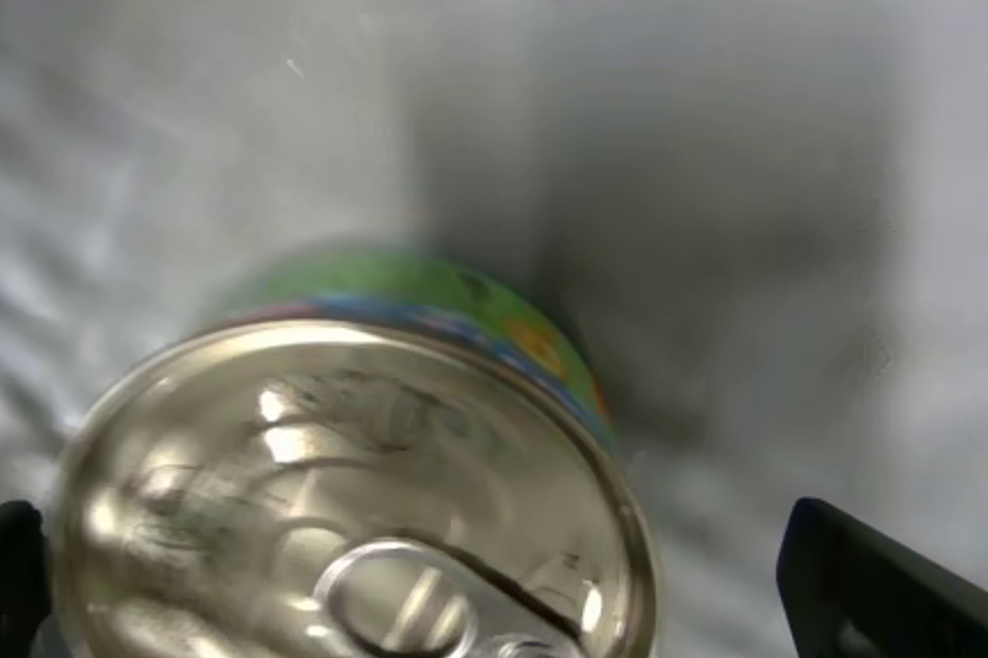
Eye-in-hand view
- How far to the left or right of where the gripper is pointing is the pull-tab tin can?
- 0.7 centimeters left
